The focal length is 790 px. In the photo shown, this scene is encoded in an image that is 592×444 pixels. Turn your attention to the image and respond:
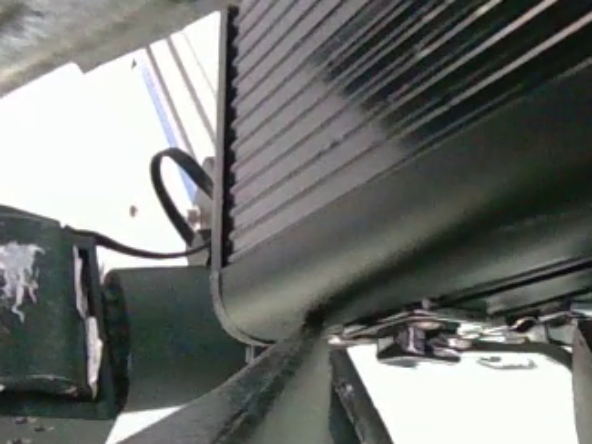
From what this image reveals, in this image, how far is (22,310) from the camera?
300 millimetres

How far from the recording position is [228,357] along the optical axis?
341mm

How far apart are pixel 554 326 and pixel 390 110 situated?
0.052 meters

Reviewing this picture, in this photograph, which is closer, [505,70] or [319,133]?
[505,70]

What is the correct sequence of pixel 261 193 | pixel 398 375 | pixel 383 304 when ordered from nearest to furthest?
pixel 383 304 < pixel 261 193 < pixel 398 375

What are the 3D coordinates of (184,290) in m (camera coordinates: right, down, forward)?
(-0.045, 0.029, 0.344)

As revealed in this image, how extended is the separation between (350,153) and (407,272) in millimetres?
25

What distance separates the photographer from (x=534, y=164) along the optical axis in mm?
107

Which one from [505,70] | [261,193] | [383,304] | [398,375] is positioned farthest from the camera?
[398,375]

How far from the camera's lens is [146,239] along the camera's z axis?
0.588 meters

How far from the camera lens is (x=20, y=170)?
0.661 m

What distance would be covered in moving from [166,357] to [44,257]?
0.199ft

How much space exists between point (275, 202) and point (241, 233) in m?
0.014

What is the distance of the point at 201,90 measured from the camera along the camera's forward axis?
47.7 cm

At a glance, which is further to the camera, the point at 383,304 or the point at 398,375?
the point at 398,375

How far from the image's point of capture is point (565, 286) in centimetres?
12.8

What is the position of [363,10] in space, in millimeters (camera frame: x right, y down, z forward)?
(13, -40, 151)

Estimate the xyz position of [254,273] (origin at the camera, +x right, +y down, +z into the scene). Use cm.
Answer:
(-0.8, 1.0, 16.2)

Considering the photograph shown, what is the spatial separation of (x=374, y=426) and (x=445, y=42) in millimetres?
188

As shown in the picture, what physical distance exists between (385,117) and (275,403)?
5.7cm

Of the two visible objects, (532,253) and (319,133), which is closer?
(532,253)

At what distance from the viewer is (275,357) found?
12.4 centimetres

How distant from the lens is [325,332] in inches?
5.60
